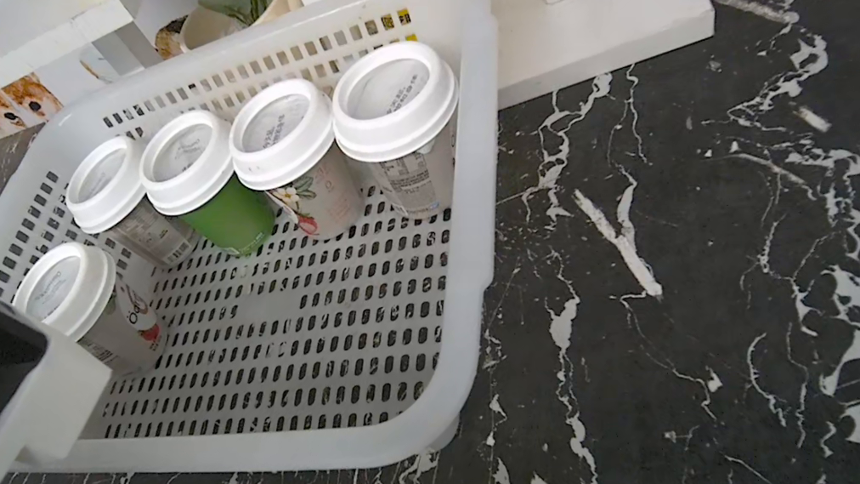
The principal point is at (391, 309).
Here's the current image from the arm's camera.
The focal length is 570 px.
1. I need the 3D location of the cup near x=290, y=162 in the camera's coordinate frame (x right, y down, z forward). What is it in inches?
(-1.9, -3.2, 12.9)
